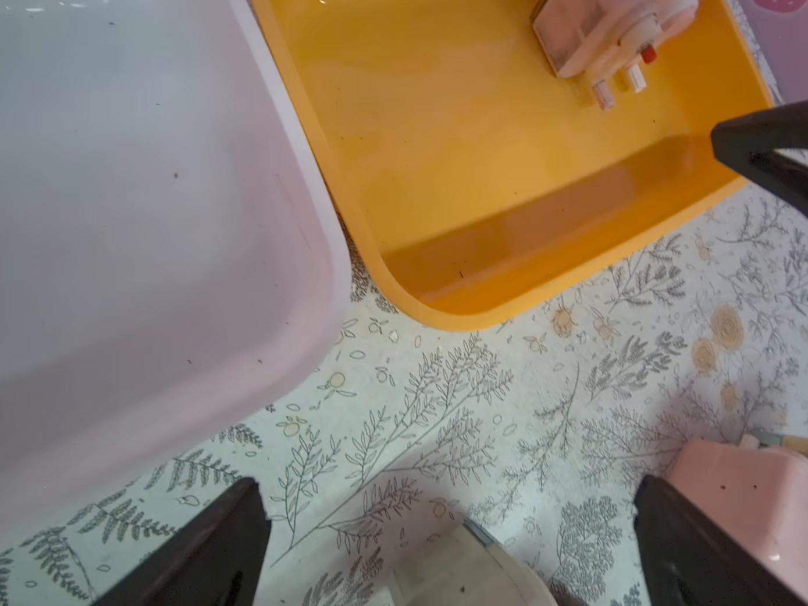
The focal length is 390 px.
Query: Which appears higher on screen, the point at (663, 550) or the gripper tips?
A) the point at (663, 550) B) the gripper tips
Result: B)
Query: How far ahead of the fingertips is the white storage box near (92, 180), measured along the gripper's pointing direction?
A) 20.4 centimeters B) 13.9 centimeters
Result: B)
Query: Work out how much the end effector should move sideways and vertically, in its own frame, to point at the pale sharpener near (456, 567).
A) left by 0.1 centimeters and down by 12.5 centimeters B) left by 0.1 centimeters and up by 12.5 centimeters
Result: A)
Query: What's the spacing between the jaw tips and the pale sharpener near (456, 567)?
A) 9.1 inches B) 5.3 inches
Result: B)
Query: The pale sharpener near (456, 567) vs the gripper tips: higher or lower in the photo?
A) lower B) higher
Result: A)
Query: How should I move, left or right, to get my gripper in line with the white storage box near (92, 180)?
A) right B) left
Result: B)
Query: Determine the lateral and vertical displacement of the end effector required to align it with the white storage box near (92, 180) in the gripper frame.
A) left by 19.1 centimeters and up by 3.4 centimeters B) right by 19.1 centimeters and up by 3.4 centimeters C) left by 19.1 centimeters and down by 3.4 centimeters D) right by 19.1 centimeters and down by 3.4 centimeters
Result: A)
